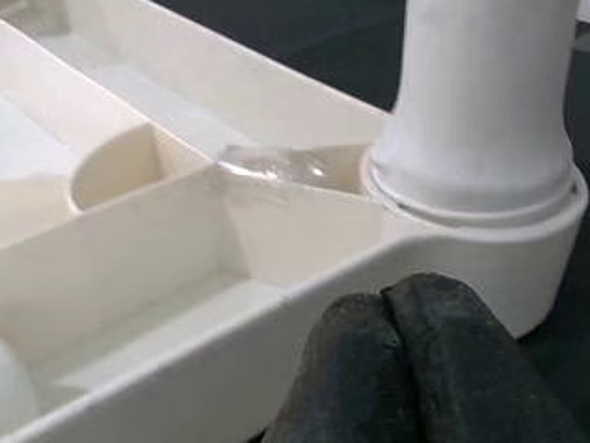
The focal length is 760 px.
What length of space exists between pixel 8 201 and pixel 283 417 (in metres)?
0.155

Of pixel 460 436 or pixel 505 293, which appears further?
pixel 505 293

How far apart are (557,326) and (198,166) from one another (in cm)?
11.0

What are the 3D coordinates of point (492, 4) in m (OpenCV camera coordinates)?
(0.043, -0.047, 0.164)

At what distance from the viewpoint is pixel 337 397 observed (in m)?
0.070

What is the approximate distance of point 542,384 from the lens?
73 mm

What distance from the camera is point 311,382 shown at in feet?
0.246

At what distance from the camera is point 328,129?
0.253m

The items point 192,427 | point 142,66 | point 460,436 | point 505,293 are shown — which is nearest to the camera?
point 460,436

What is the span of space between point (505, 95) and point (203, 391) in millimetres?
95

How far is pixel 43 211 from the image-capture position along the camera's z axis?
208 millimetres

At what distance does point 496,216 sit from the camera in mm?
182

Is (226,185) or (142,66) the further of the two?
(142,66)

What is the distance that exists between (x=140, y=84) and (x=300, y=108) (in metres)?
0.111

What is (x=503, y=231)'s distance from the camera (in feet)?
0.602

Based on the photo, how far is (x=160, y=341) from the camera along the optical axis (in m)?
0.203

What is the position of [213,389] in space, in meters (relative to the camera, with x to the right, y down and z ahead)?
(-0.017, 0.035, 0.156)

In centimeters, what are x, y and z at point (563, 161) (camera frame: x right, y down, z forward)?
(6.8, -1.5, 19.0)

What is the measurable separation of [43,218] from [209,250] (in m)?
0.045

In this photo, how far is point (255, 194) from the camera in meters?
0.207

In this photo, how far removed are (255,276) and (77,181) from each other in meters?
0.056

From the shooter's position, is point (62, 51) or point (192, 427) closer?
point (192, 427)

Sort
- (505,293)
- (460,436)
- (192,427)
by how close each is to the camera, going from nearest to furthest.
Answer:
(460,436), (192,427), (505,293)
